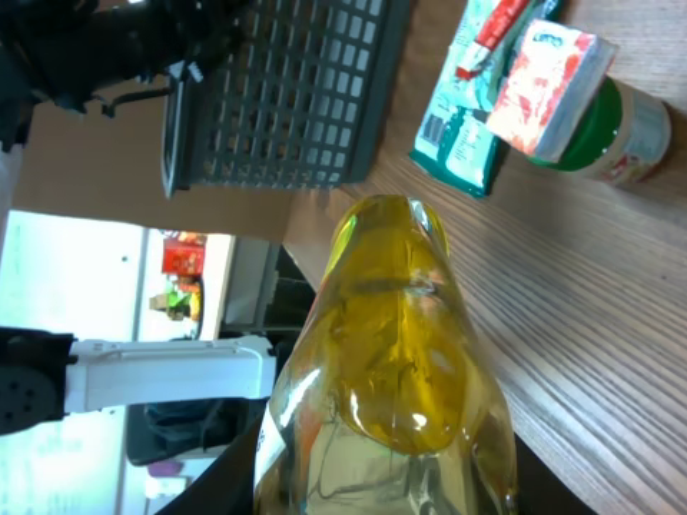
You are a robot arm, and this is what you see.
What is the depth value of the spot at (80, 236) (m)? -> 2.483 m
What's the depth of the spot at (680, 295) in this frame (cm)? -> 28.6 cm
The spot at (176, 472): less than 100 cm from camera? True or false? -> false
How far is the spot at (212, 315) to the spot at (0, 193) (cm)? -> 204.4 cm
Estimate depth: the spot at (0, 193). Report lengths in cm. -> 38.9 cm
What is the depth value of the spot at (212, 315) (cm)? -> 237.0 cm
